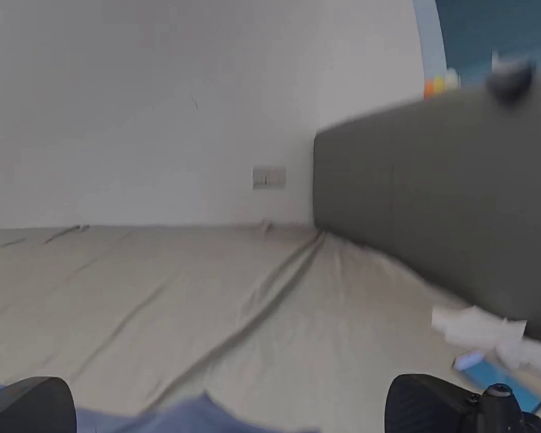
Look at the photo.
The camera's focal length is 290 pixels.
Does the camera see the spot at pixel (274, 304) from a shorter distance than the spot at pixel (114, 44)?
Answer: Yes
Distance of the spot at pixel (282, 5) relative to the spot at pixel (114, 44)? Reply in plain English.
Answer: It comes to 3.1 ft.
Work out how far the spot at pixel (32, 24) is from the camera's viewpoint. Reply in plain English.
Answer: Estimated at 3.6 ft.
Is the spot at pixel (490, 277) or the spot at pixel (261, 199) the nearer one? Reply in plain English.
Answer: Pretty sure it's the spot at pixel (490, 277).
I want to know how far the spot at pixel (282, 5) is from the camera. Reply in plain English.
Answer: That's 4.7 ft.
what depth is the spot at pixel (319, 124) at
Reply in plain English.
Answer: 5.2 ft.
